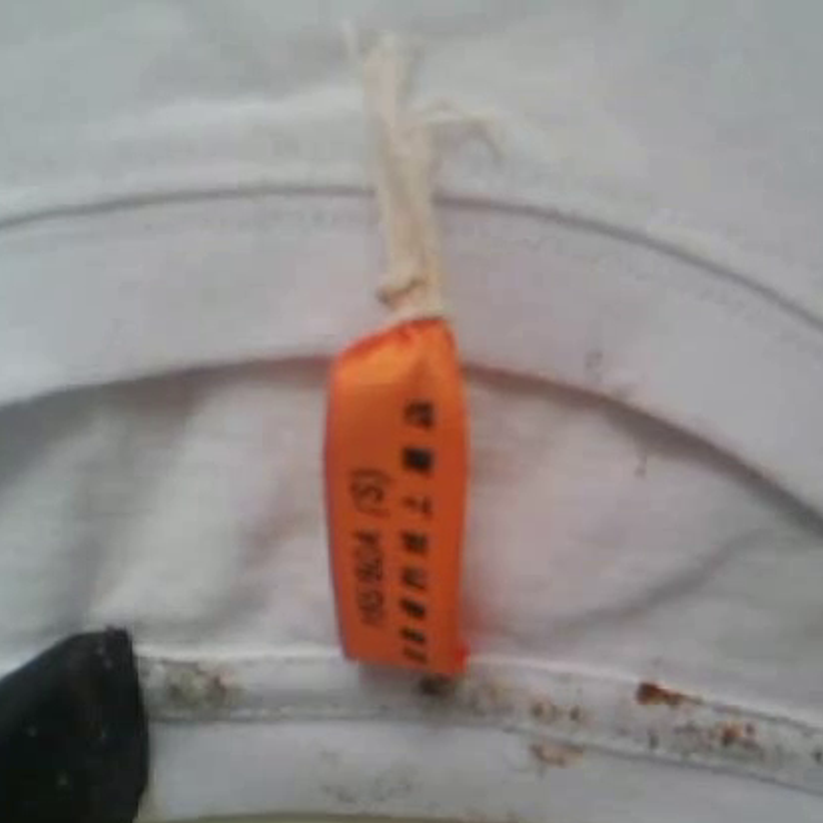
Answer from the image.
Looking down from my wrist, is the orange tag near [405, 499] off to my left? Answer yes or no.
Yes

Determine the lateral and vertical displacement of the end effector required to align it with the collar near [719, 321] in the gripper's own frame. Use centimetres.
Right: 2.2 centimetres / up: 4.4 centimetres

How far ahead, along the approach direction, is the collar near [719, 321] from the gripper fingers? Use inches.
0.4 inches

